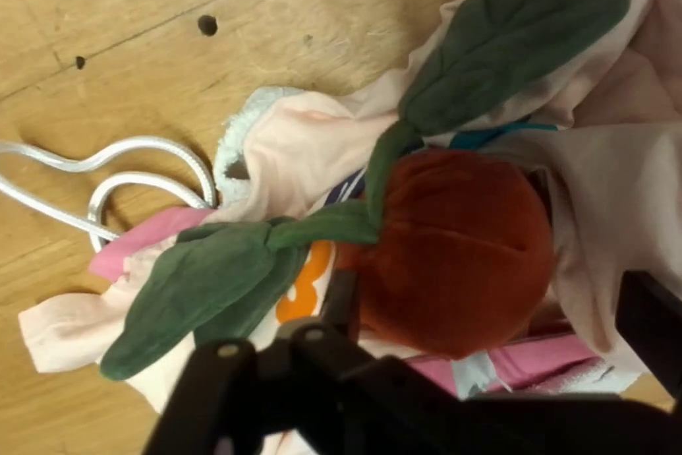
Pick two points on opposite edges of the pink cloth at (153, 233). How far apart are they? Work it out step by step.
Real size: about 6.5 cm
Edges: (95, 274), (191, 208)
Size in the image = sqrt((191 - 95)^2 + (274 - 208)^2) = 116 px
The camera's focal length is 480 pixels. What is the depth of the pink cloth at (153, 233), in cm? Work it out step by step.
Depth = focal length * real size / size in the image = 480 * 6.5 / 116 = 26.9 cm
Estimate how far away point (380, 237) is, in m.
0.16
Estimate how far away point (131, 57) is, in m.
0.24
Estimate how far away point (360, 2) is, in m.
0.22
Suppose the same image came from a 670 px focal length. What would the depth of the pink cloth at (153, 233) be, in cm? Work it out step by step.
Depth = focal length * real size / size in the image = 670 * 6.5 / 116 = 37.5 cm
